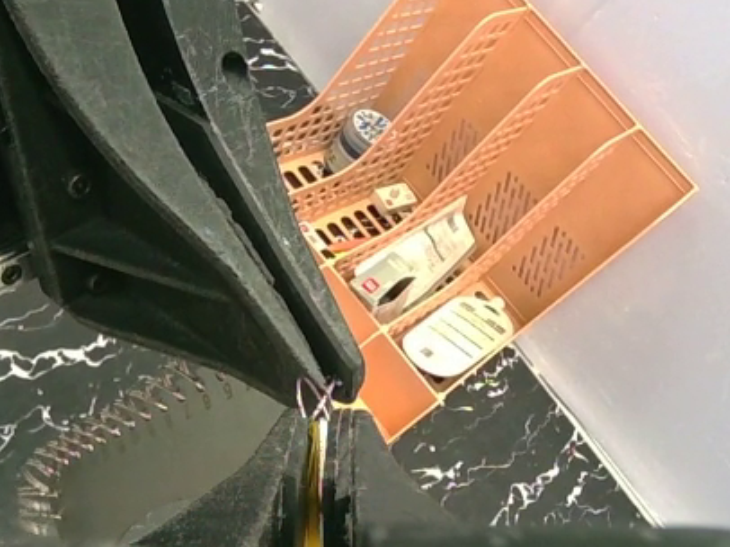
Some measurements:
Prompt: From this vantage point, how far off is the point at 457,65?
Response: The estimated depth of the point at 457,65 from the camera is 71.6 cm.

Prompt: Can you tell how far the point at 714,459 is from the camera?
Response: The distance between the camera and the point at 714,459 comes out to 74.4 cm.

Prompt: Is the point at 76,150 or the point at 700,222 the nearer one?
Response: Depth-wise, of the point at 76,150 and the point at 700,222, the nearer is the point at 76,150.

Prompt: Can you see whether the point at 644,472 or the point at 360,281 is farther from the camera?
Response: Of the point at 644,472 and the point at 360,281, the more remote from the camera is the point at 644,472.

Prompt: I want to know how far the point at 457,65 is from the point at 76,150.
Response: The vector from the point at 457,65 to the point at 76,150 has a length of 60.0 cm.

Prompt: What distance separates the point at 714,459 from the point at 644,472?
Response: Taking depth into account, the point at 714,459 and the point at 644,472 are 8.3 cm apart.

